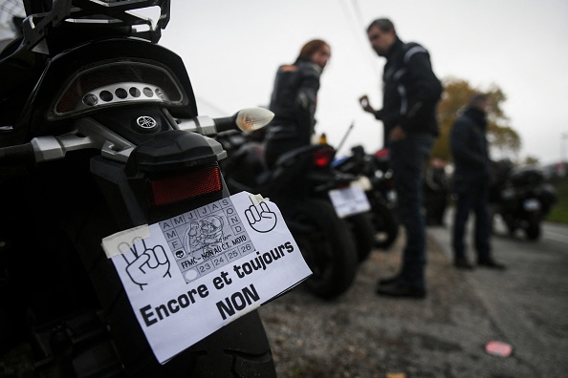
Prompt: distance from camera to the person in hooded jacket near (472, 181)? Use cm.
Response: It's roughly 366.6 cm from the lens.

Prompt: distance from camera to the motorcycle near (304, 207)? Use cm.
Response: It's roughly 241.7 cm from the lens.

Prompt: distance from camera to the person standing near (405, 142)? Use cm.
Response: It's roughly 259.6 cm from the lens.

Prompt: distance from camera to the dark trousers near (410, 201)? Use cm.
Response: It's roughly 258.8 cm from the lens.

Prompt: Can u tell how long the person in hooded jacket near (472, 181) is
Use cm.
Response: It's 159.9 cm long.

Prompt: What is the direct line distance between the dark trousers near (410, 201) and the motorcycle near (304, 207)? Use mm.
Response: They're about 723 mm apart.

